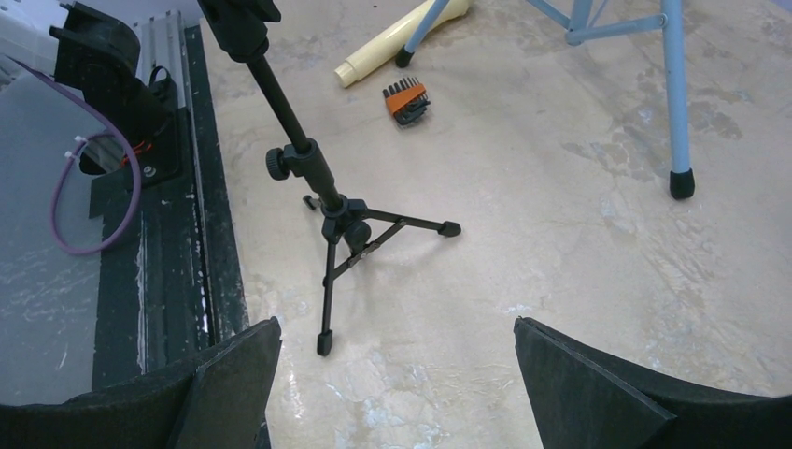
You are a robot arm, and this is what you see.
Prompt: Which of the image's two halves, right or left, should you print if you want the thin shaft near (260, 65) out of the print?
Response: right

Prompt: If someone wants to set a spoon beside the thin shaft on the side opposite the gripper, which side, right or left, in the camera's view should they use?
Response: left

